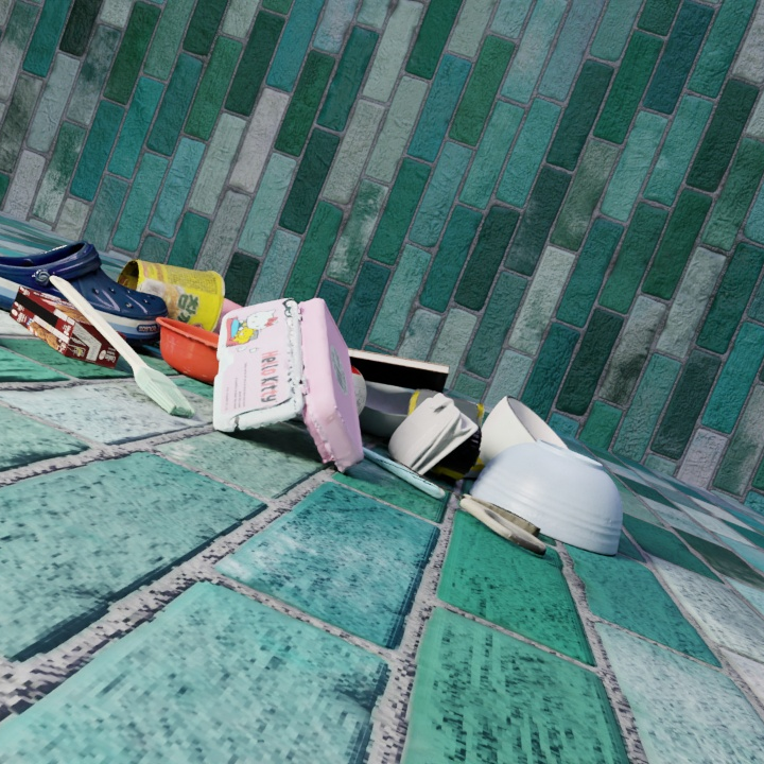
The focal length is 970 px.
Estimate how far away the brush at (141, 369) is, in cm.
82.9
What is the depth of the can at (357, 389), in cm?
99.9
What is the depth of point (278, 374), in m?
0.806
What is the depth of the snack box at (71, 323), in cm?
91.0
